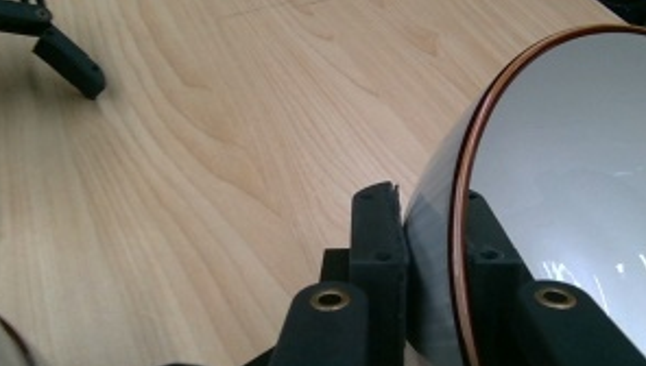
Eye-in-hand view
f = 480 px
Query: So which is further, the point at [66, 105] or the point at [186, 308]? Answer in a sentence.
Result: I think the point at [66, 105].
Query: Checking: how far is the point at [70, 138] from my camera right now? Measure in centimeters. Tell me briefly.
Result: Roughly 28.8 centimetres from the viewpoint.
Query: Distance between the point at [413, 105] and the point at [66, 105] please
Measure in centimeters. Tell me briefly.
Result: Roughly 21.3 centimetres in a straight line.
